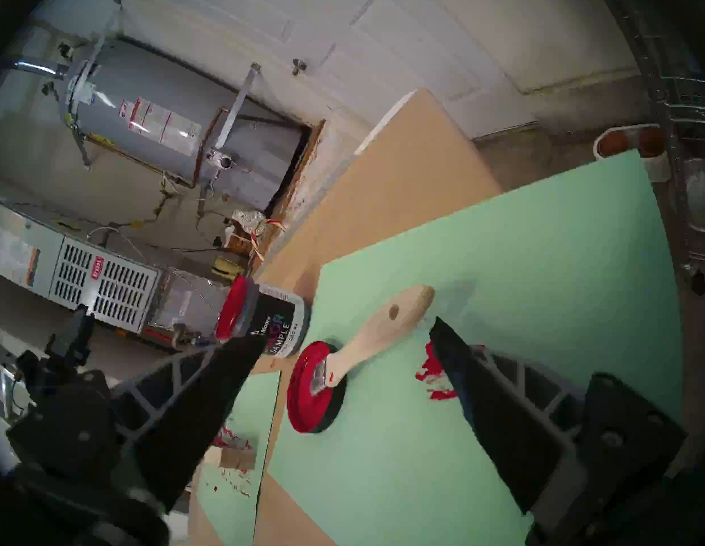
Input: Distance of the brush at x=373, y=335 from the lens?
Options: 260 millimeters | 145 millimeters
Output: 145 millimeters
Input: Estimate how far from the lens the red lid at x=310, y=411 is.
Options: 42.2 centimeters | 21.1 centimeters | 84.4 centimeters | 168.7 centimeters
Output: 21.1 centimeters
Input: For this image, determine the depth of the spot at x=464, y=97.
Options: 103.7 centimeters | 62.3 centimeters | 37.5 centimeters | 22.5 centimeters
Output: 103.7 centimeters
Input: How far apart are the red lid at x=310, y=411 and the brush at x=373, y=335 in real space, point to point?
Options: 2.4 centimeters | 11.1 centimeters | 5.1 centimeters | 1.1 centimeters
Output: 11.1 centimeters
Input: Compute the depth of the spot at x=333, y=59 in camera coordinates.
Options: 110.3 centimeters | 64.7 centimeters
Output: 110.3 centimeters
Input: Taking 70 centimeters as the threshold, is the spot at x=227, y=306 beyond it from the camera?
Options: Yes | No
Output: No
